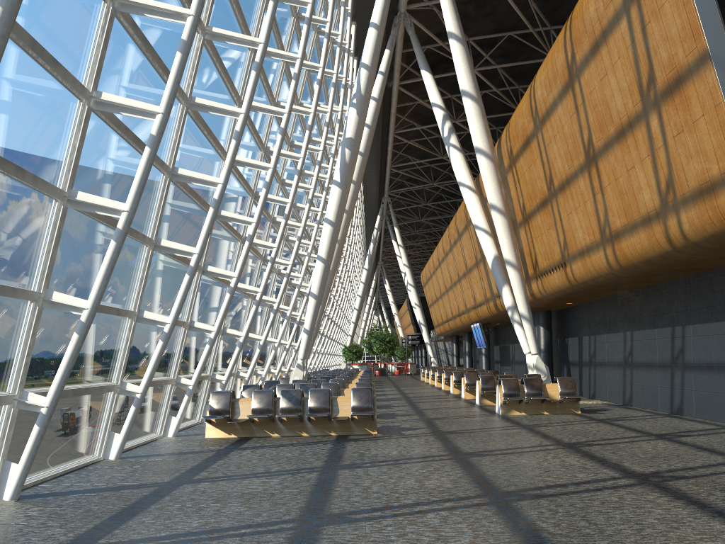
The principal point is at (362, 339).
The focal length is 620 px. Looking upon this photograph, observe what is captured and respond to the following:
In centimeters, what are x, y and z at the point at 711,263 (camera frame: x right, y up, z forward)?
(651, 141, 1163)

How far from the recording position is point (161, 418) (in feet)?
39.5

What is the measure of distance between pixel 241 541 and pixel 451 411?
469 inches

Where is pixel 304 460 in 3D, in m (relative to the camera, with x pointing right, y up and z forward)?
(-0.83, -1.71, 8.83)

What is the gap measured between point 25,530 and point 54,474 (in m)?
2.75

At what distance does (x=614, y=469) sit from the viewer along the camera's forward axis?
24.9 ft

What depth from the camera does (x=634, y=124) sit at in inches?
415

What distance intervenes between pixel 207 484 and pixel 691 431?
27.9 feet

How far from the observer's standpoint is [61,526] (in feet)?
18.1

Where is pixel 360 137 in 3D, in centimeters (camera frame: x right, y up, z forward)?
(-5, 596, 1837)

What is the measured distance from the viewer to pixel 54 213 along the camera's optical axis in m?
6.72

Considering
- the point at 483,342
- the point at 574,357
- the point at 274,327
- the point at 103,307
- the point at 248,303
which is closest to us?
the point at 103,307

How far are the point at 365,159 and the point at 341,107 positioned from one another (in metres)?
2.33

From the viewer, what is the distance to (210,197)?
11902 mm

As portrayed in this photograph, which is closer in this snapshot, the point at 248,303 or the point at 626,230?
the point at 626,230

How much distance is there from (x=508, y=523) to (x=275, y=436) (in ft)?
23.2

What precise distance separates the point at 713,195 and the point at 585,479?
480 cm

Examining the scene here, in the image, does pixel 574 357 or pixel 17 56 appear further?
pixel 574 357

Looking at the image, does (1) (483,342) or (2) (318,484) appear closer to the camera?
(2) (318,484)

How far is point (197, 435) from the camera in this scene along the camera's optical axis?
12.2 meters

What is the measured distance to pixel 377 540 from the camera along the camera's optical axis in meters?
4.88

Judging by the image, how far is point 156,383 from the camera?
1105 cm

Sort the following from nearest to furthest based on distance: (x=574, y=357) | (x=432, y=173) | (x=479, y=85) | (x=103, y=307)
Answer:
(x=103, y=307), (x=574, y=357), (x=479, y=85), (x=432, y=173)
